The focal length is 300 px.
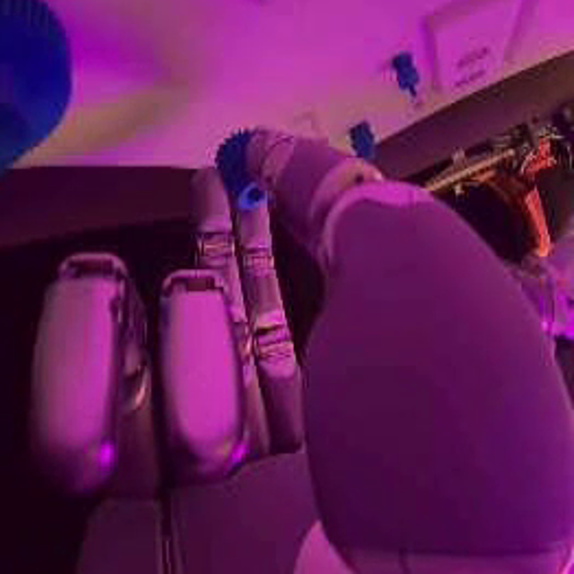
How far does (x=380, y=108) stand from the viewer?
0.716 ft

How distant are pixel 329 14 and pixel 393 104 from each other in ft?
0.466

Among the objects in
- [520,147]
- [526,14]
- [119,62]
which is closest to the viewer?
[119,62]

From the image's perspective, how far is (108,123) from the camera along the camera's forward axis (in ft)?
0.367

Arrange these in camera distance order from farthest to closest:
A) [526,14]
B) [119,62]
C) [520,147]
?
1. [520,147]
2. [526,14]
3. [119,62]

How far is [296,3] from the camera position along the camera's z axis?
0.291 ft

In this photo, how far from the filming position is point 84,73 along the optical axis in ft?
0.258

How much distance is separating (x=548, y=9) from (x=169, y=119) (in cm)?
23.0

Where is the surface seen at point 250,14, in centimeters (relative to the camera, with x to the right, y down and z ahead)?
(-1.5, -7.7, 8.8)

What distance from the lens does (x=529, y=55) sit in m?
0.166

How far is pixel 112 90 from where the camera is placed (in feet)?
0.310

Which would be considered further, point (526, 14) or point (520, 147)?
point (520, 147)

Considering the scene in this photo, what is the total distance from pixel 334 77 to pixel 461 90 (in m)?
0.150

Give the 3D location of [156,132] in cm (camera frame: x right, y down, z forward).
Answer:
(-6.8, -6.3, 13.7)

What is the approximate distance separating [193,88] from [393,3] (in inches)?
3.68

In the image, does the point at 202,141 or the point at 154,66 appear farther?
the point at 202,141

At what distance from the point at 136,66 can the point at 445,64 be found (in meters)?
0.182

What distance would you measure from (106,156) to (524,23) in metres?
0.254

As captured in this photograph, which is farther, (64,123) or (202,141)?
(202,141)

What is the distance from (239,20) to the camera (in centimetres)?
8.9

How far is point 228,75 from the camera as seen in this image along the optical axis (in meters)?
0.119

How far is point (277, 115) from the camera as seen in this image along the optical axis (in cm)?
17.4

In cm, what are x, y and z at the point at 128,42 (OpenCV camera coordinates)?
(-5.3, -6.2, 7.7)
